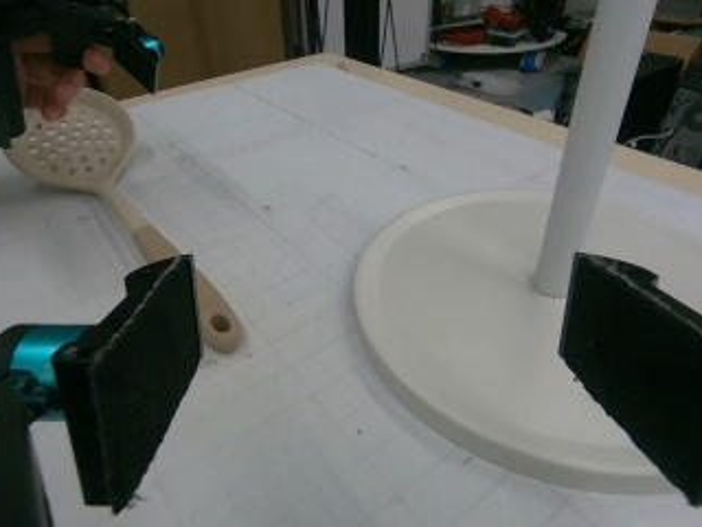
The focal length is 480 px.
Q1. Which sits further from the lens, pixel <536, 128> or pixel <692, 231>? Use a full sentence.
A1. Checking pixel <692, 231> against pixel <536, 128>, the farther from the camera turns out to be pixel <536, 128>.

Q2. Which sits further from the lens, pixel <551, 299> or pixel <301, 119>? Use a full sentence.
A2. Checking pixel <301, 119> against pixel <551, 299>, the farther from the camera turns out to be pixel <301, 119>.

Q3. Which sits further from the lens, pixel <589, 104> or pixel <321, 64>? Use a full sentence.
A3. Checking pixel <321, 64> against pixel <589, 104>, the farther from the camera turns out to be pixel <321, 64>.

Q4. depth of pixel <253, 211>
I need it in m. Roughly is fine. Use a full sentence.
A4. Pixel <253, 211> sits 0.34 m from the camera.

